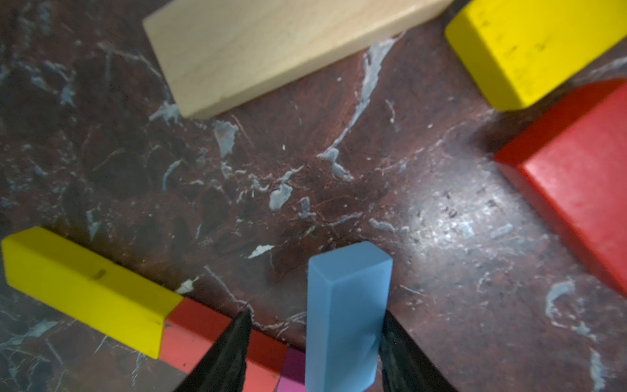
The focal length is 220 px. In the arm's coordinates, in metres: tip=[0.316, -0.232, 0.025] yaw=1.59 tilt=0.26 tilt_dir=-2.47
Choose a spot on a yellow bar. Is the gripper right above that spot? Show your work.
Yellow bar: pixel (53, 270)
Spot straight below the gripper: (313, 320)
Gap right in the picture ~ -0.130 m
Gap up in the picture ~ 0.012 m
Picture right, in the arm's axes = (cos(yaw), sin(yaw)) = (cos(1.59), sin(1.59)) = (-0.019, 1.000)
Picture up, in the arm's axes = (-sin(yaw), cos(yaw)) = (-1.000, -0.019)
Move = gap right * picture right + gap up * picture up = -0.130 * (-0.019, 1.000) + 0.012 * (-1.000, -0.019) = (-0.010, -0.130) m
Goal = tip + move = (0.316, -0.232) + (-0.010, -0.130) = (0.306, -0.362) m
Distance to move = sqrt((-0.010)**2 + (-0.130)**2) = 0.130 m
Lined up (within 0.02 m)? 0.130 >= 0.02, so no
